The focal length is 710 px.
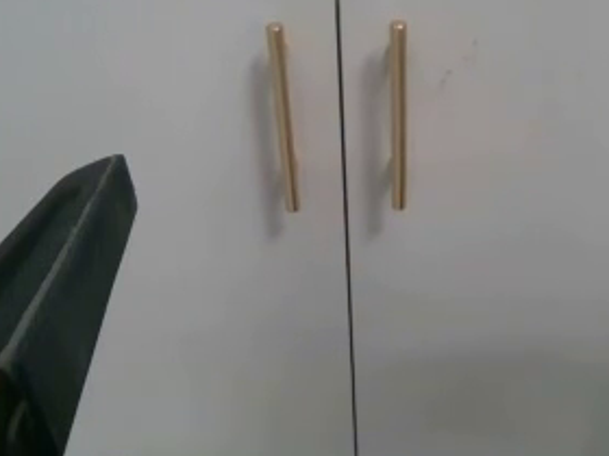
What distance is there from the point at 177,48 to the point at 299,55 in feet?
0.268

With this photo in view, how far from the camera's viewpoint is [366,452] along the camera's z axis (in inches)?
29.35

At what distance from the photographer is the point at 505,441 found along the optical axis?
73.0 centimetres

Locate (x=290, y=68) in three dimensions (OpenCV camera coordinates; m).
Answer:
(-0.009, -0.110, 0.487)

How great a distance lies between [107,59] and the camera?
0.488m

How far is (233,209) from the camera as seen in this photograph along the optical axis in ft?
1.837

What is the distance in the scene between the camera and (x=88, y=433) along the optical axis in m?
0.727

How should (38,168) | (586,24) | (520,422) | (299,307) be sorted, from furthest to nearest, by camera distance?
(520,422)
(299,307)
(38,168)
(586,24)

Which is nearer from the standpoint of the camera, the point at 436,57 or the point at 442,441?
the point at 436,57

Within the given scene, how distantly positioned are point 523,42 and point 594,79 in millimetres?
61

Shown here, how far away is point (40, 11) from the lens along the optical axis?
0.470 m

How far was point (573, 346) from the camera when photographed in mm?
641

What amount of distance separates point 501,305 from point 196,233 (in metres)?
0.267

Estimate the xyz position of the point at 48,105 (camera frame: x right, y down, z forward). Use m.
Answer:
(-0.180, -0.087, 0.511)

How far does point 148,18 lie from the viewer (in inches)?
18.47

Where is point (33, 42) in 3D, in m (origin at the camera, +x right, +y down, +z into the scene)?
(-0.180, -0.125, 0.483)

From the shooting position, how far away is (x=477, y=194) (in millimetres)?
544

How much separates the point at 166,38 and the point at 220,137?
81mm

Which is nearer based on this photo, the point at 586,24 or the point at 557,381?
the point at 586,24

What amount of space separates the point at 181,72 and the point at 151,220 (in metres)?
0.131

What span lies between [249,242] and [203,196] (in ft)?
0.180

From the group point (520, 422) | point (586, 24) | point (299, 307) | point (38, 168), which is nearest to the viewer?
point (586, 24)

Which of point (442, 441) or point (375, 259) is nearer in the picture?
point (375, 259)
